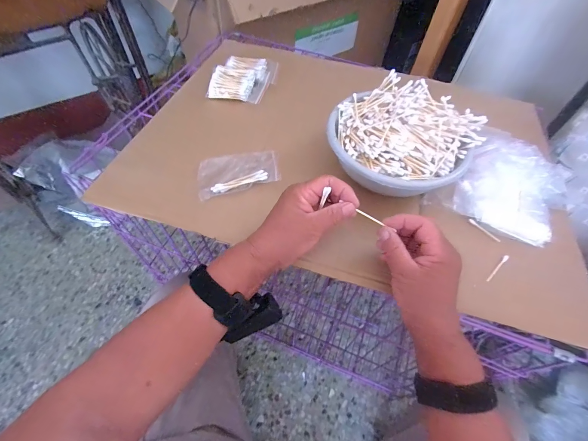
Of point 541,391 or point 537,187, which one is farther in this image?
point 541,391

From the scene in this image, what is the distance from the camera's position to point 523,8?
77.0 centimetres

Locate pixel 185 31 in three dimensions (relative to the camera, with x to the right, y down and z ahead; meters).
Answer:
(-0.265, -0.460, 0.713)

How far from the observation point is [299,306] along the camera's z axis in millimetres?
900

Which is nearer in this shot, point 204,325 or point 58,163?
point 204,325

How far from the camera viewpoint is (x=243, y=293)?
310 mm

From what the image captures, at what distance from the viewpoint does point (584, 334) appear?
0.329 meters

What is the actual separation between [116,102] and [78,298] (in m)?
0.650

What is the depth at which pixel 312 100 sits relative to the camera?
2.181ft

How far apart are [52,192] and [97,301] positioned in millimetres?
420

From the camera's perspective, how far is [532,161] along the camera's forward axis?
1.413 feet

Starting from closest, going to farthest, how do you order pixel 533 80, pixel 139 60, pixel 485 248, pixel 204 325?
pixel 204 325 → pixel 485 248 → pixel 533 80 → pixel 139 60

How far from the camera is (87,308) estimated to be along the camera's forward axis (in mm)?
872

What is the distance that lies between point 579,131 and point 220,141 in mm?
707

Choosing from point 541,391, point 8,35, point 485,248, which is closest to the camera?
point 485,248

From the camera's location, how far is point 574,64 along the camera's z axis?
0.757 meters

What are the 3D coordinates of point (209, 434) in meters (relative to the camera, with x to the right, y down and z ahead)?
(-0.112, 0.285, 0.390)

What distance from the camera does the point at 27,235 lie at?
3.125 feet

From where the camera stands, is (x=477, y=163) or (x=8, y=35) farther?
(x=8, y=35)

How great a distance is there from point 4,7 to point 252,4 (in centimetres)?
57.5

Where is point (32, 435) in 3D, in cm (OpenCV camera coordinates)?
(-20.0, 16.4, 22.4)

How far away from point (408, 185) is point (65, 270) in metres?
1.055

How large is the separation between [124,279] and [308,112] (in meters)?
0.757
